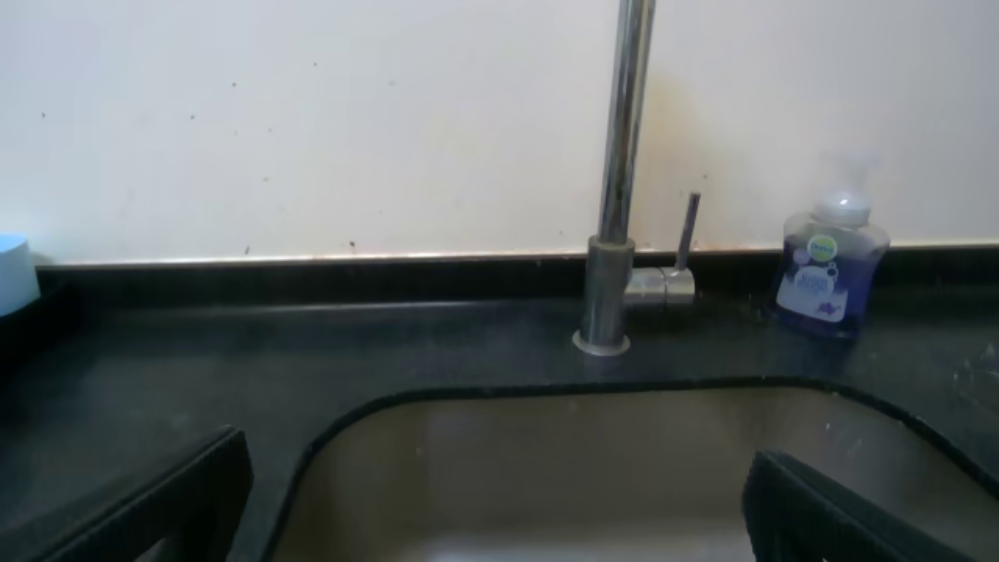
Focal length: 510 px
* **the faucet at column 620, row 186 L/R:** right
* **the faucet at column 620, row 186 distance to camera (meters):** 0.393
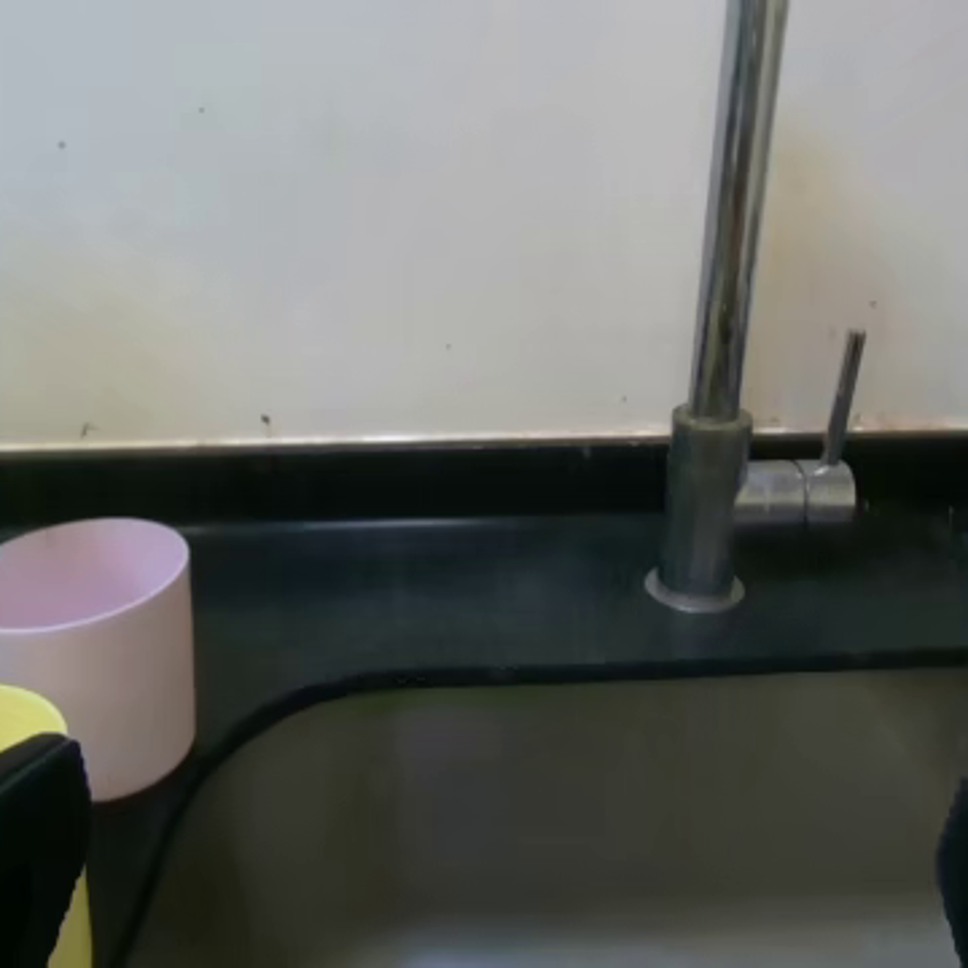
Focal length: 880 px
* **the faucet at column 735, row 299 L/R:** right
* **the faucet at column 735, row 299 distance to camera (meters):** 0.389
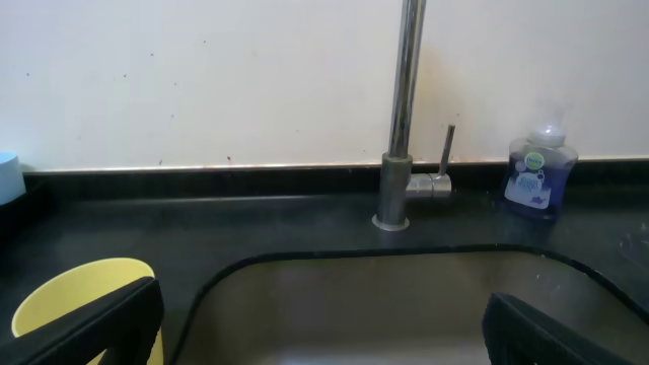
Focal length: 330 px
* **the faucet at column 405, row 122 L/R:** right
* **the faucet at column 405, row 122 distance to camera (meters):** 0.394
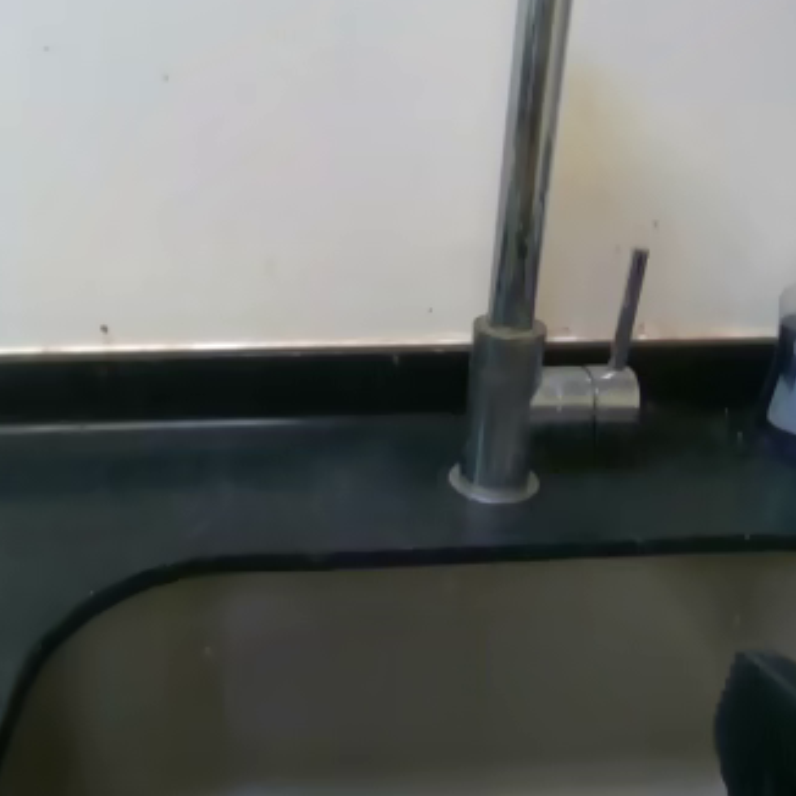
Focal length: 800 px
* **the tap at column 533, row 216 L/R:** right
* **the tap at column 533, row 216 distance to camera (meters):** 0.389
